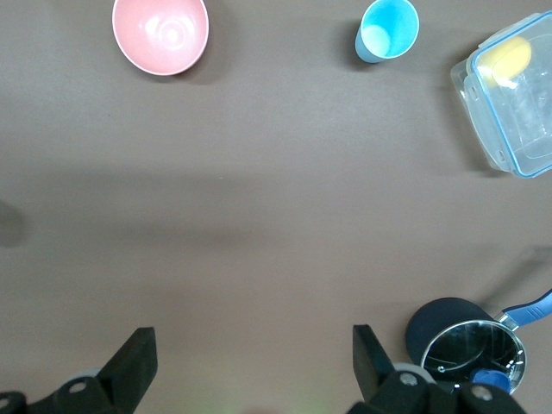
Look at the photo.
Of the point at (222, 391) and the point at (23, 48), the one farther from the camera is the point at (222, 391).
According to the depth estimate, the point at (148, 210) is 57.4 centimetres from the camera.
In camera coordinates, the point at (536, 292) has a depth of 60.3 centimetres.
